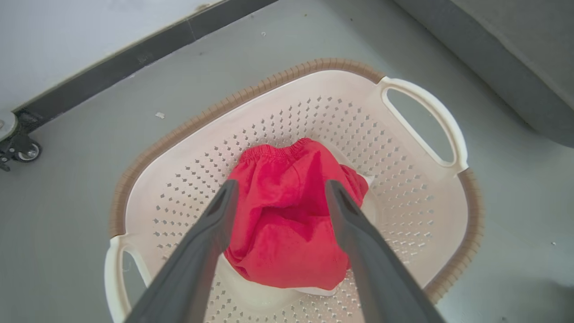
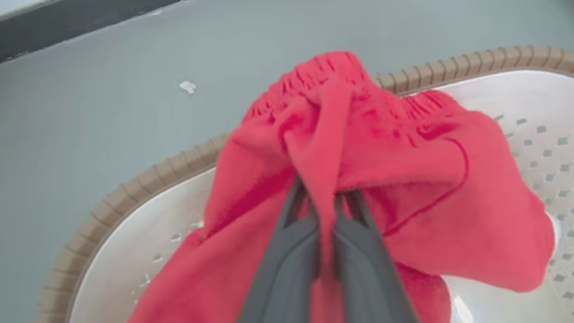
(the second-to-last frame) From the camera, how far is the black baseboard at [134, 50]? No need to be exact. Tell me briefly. About 383 millimeters from the camera.
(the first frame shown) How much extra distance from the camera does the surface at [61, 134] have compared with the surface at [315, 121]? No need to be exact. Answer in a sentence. The surface at [61, 134] sits 72 millimeters further back.
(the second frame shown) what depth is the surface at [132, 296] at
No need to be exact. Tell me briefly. Looks like 206 millimeters.
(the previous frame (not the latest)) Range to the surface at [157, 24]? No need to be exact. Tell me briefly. 372 millimeters or so.
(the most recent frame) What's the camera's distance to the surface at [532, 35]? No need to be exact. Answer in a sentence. I'd say 363 millimeters.
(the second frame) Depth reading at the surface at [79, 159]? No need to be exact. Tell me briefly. 365 millimeters from the camera.
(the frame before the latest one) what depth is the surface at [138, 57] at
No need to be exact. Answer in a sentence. It's about 397 millimeters away.
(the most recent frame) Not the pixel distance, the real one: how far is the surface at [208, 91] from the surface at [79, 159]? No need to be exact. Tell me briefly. Estimated: 132 millimeters.
